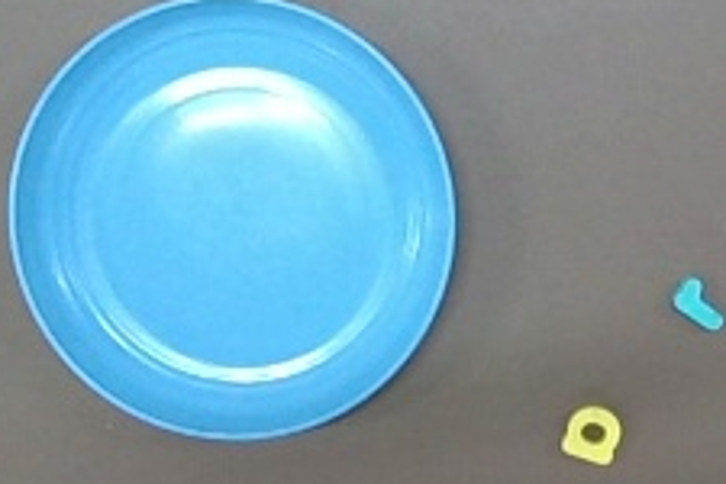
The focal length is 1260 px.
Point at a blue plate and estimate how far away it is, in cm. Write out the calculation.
Pixel: (230, 182)
Edge pixels: (11, 216), (453, 216)
Size in pixels = 453 - 11 = 442 px
True size ≈ 19.7 cm
Depth = focal length × true size / size in pixels = 1260 × 19.7 / 442 = 56.2 cm
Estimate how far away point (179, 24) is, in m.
0.552
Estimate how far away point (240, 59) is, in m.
0.561
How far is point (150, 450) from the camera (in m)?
0.591
